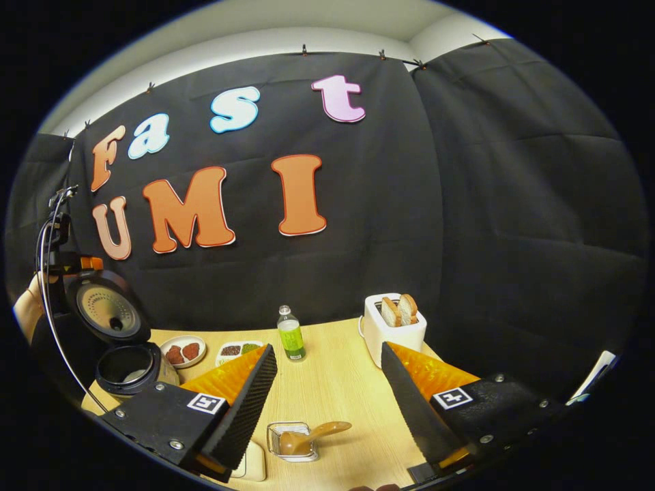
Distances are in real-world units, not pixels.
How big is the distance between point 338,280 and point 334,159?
19.99 inches

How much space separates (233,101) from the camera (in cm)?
60.1

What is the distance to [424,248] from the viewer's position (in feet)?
2.753

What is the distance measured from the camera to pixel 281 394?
0.413m

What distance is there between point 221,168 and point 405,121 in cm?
74.8

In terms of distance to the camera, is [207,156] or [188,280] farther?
[188,280]

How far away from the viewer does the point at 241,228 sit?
72.0 cm

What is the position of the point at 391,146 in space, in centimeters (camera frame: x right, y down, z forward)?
(24.9, -43.4, 73.3)

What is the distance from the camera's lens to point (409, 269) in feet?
2.786

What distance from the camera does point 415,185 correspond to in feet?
2.552

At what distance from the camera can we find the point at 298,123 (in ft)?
2.188

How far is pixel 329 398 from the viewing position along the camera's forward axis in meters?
0.392

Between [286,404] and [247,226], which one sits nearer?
[286,404]

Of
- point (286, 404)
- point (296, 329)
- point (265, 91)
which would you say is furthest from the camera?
point (265, 91)

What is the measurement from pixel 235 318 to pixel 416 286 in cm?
77.9

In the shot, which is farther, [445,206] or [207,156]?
[445,206]

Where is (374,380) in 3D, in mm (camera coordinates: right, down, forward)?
(120, 382, 439)

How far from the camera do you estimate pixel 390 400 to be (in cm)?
35.4

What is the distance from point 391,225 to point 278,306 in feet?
1.838

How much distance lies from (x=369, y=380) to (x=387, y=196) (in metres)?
0.685

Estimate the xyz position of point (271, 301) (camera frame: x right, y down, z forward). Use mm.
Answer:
(-214, 246, 797)

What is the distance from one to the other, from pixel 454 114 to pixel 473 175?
1.022 ft

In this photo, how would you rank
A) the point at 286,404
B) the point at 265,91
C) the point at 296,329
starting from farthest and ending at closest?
the point at 265,91, the point at 296,329, the point at 286,404
